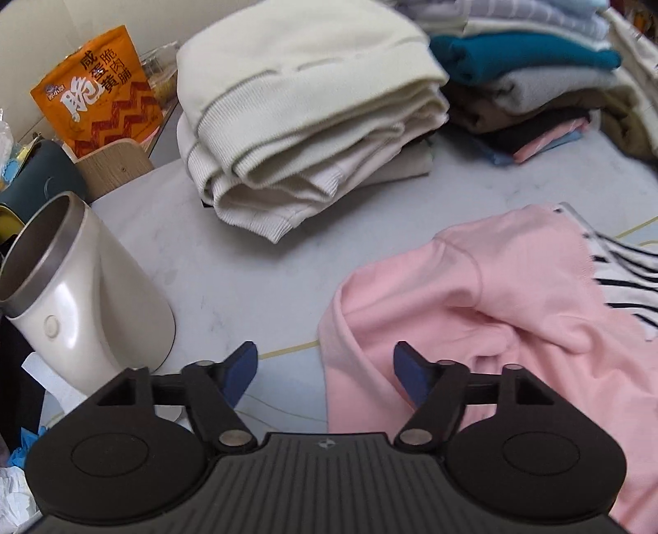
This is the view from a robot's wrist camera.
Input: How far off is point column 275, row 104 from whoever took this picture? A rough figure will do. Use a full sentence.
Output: Point column 275, row 104 sits 0.17 meters from the camera.
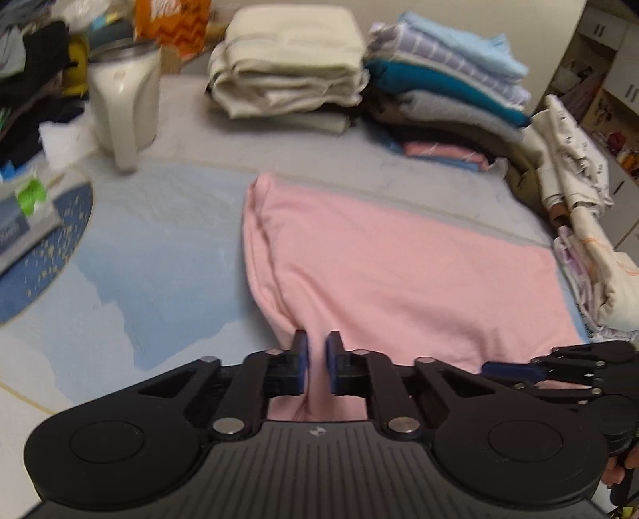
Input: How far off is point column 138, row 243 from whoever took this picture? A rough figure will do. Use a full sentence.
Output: Point column 138, row 243 sits 0.23 meters from the camera.
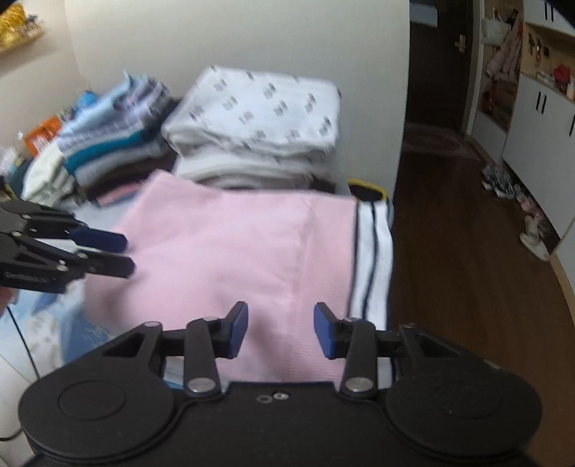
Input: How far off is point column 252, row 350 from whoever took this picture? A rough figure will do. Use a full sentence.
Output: Point column 252, row 350 sits 0.17 meters from the camera.
